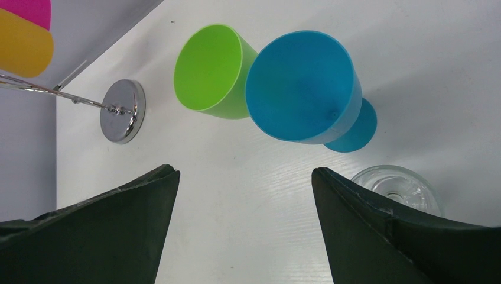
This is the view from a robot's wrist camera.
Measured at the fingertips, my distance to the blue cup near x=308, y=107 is 141 millimeters.
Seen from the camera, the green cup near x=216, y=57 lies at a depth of 266 millimeters.
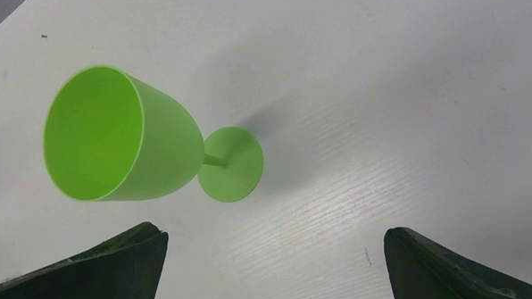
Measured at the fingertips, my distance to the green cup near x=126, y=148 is 185 millimeters.
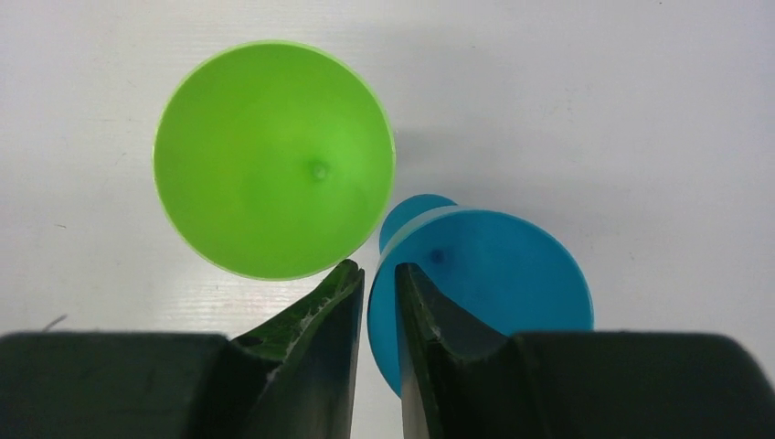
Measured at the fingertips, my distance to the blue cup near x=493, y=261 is 76 millimeters.
